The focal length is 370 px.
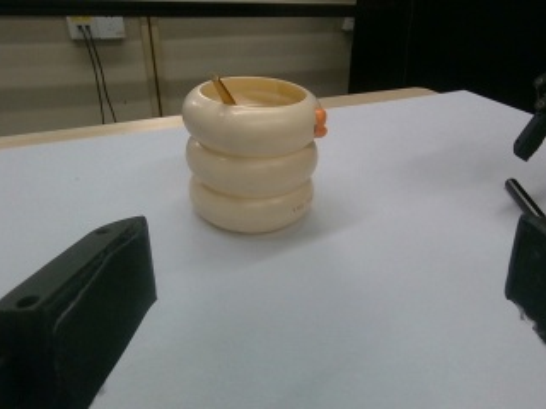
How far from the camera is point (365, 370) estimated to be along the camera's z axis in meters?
0.19

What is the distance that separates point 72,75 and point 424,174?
130.2 cm

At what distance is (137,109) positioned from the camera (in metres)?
1.46

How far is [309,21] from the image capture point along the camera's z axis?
65.20 inches

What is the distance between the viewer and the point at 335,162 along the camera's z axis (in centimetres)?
39.6

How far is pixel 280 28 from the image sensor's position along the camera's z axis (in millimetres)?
1603

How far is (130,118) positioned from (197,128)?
134.0cm

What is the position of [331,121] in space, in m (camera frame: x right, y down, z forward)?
(0.081, -0.113, 0.501)

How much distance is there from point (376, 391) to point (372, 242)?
122 millimetres

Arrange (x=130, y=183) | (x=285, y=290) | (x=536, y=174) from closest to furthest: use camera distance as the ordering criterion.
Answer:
(x=285, y=290) → (x=130, y=183) → (x=536, y=174)

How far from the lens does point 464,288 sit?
24.6 cm

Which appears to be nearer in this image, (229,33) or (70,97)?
(70,97)

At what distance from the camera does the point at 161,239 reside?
0.912ft

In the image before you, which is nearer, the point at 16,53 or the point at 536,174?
the point at 536,174

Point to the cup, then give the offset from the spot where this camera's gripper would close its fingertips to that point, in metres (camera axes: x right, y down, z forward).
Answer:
(249, 154), offset (-0.031, -0.040, 0.133)

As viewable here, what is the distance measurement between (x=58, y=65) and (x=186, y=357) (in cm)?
136.0

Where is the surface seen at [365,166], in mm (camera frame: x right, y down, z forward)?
(101, -42, 394)

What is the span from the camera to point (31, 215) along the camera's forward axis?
0.30m
